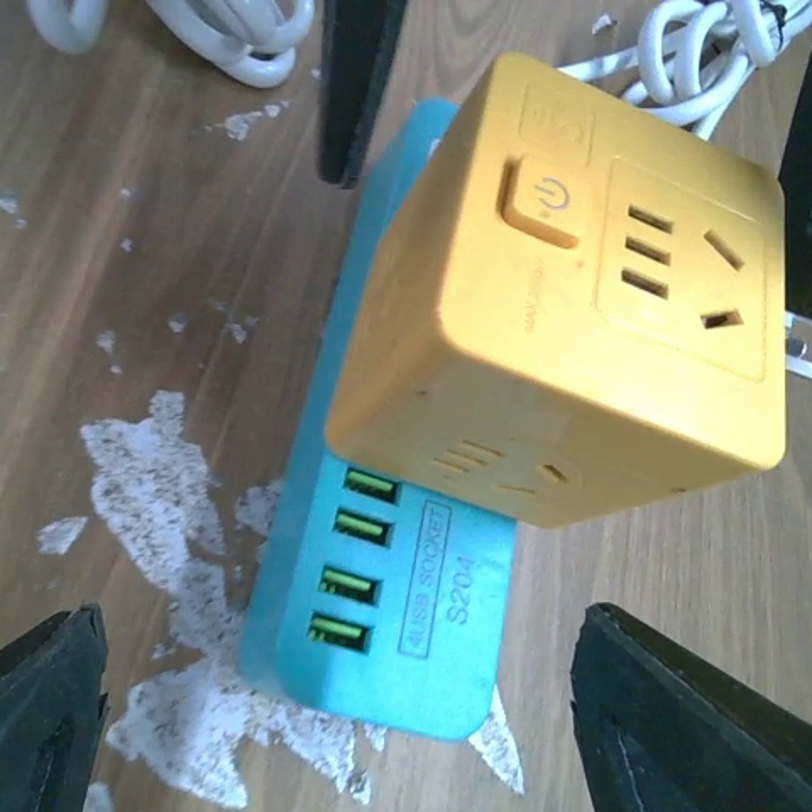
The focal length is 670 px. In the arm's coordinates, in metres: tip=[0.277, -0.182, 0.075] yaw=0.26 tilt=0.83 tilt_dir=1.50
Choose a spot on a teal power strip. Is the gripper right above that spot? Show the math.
Teal power strip: at (374, 621)
Where the gripper would land: (277, 648)
Offset right in the picture ≈ 0.020 m
Offset up in the picture ≈ 0.005 m
Picture right, in the arm's axes = (cos(yaw), sin(yaw)) = (cos(0.26), sin(0.26)) = (0.966, 0.257)
Picture up, in the arm's axes = (-sin(yaw), cos(yaw)) = (-0.257, 0.966)
Move = offset right × picture right + offset up × picture up = 0.020 × (0.966, 0.257) + 0.005 × (-0.257, 0.966) = (0.018, 0.010) m
Goal = tip + move = (0.277, -0.182) + (0.018, 0.010) = (0.295, -0.172) m
Length of the move = √(0.018² + 0.010²) = 0.021 m
Lined up (within 0.02 m)? 0.021 ≥ 0.02, so no
